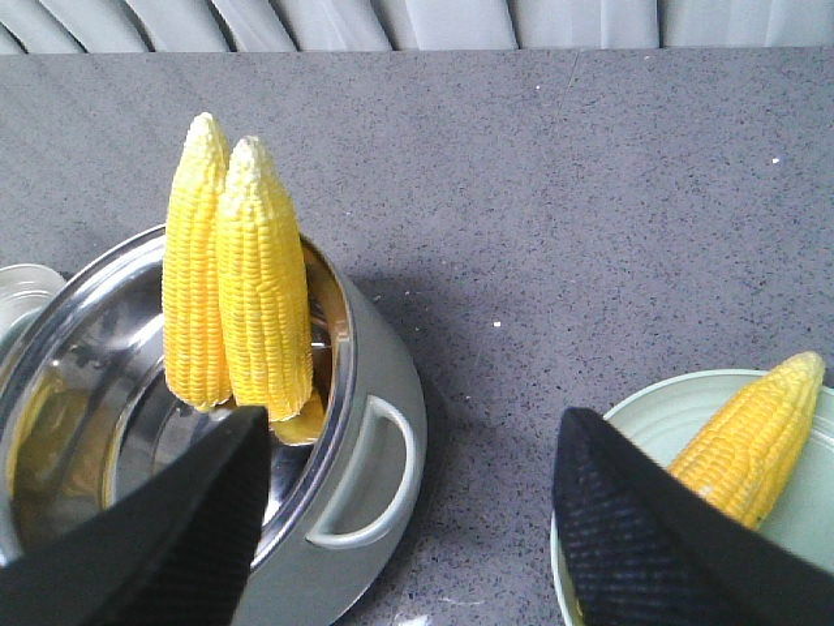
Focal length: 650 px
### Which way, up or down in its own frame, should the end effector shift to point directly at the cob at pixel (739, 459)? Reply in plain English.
In the gripper frame, pointing straight at the cob at pixel (739, 459) requires the gripper to move down.

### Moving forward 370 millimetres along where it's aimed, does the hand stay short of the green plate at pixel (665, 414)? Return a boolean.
false

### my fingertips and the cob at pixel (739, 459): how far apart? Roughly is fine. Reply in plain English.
It measures 257 millimetres.

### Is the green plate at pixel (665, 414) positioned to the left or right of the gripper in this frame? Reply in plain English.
I'm going with right.

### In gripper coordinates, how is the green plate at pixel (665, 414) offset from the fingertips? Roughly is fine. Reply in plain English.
Move 146 millimetres to the right, 128 millimetres down and 221 millimetres forward.

